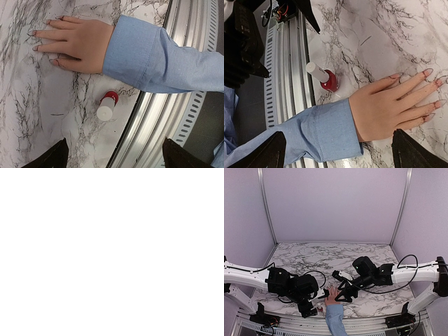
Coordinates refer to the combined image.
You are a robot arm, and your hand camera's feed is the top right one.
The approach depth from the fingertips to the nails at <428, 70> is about 11.1 centimetres.
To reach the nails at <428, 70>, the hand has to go right.
